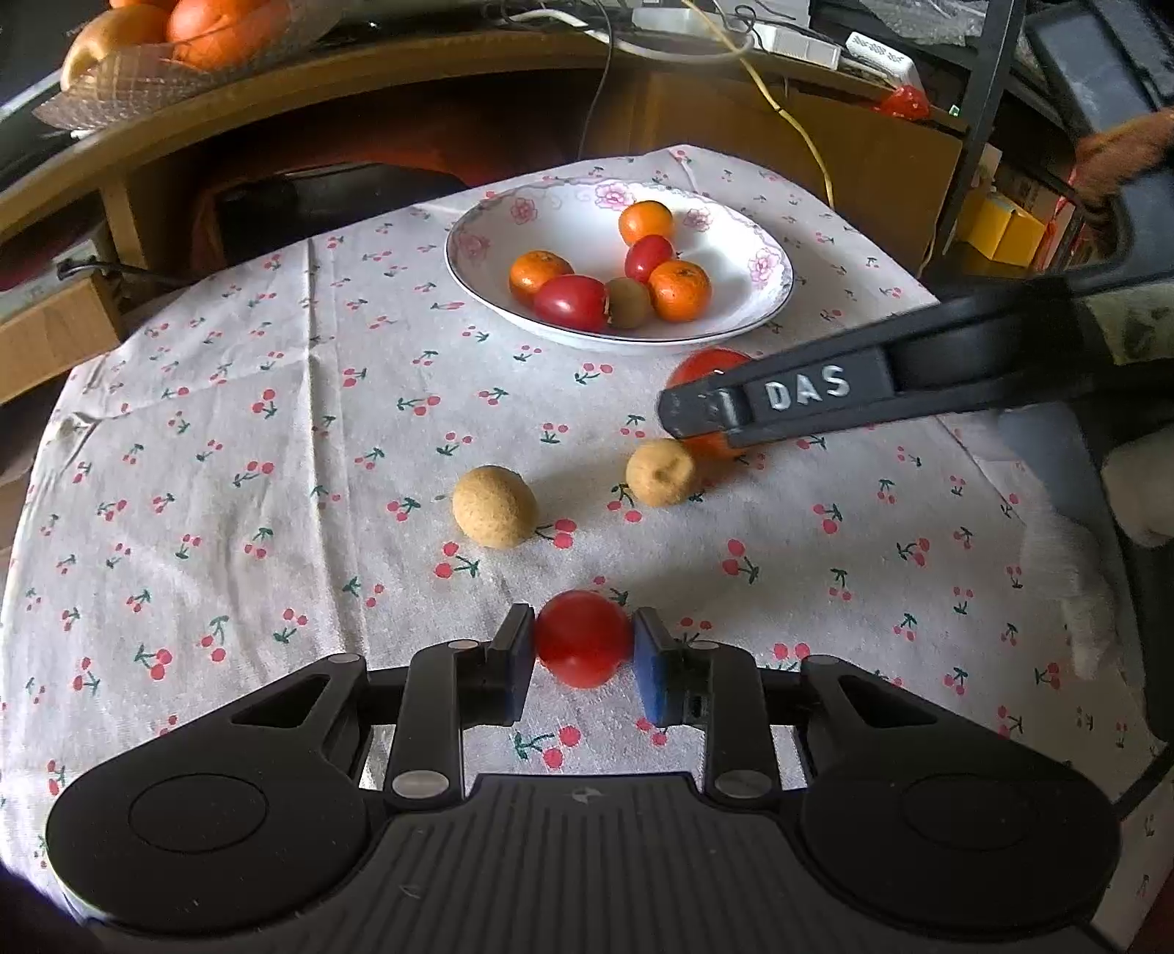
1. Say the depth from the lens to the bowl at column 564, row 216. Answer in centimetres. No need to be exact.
32 centimetres
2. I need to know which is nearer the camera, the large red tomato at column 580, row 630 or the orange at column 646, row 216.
the large red tomato
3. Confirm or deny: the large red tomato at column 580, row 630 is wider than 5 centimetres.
no
